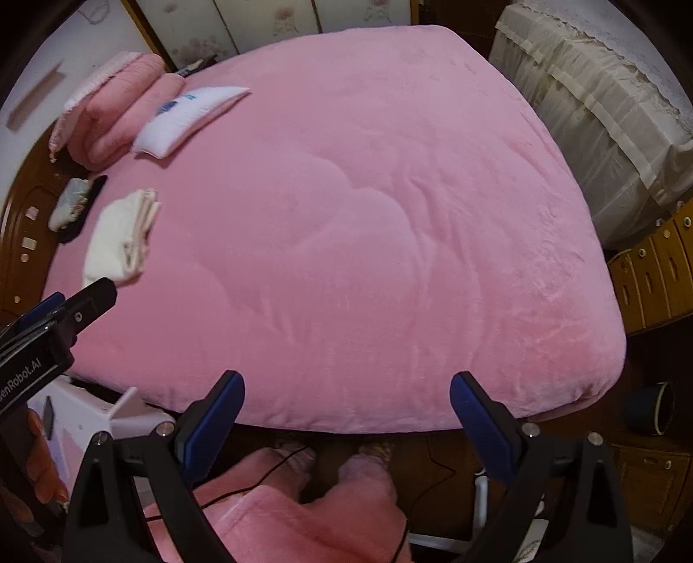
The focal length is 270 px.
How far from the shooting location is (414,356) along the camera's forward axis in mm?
381

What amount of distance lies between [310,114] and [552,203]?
2.099 ft

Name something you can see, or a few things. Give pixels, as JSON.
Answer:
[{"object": "garment", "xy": [119, 237]}]

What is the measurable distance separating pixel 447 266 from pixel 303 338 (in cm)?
26.1

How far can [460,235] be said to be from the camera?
420 millimetres

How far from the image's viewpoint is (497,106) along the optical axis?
50.5 cm

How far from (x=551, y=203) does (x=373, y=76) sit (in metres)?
0.662

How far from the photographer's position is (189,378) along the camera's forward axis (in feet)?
1.409

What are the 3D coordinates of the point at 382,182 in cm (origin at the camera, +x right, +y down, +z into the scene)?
(7.0, -22.2, 48.4)

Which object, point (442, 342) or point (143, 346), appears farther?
point (143, 346)

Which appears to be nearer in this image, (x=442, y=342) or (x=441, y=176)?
(x=442, y=342)

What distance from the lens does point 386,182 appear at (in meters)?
0.483

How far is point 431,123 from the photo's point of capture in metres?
0.515

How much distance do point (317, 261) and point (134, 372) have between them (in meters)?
0.496

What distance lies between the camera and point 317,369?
15.71 inches

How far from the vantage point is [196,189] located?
0.578 metres

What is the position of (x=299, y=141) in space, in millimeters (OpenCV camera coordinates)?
(-116, -379, 564)

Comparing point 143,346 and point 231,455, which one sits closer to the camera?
point 143,346
